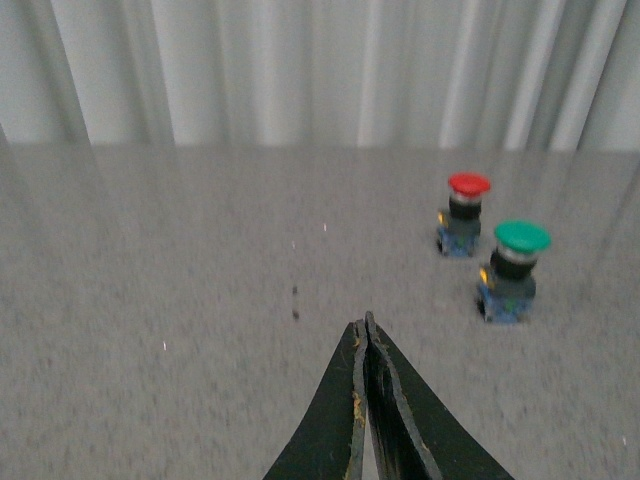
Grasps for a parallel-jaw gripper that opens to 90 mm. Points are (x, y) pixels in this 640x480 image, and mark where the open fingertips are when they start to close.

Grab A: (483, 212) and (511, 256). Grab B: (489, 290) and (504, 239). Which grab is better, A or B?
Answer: B

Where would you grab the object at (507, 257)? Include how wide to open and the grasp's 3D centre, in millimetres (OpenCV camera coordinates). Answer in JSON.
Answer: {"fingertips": [[472, 255], [555, 278]], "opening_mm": 60, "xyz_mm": [147, 16, 304]}

